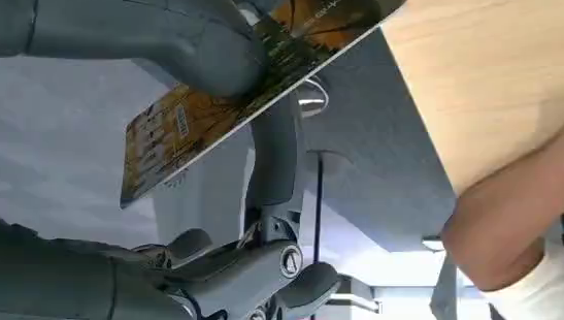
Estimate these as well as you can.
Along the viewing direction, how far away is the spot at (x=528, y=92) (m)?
around 0.373 metres

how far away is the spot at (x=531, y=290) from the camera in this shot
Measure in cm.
around 55.9 centimetres

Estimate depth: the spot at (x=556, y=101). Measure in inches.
around 15.1 inches

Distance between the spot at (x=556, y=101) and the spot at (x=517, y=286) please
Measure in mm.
around 275 millimetres

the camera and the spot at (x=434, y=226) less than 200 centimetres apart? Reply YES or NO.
NO

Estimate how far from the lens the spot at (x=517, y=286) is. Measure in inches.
around 22.0 inches

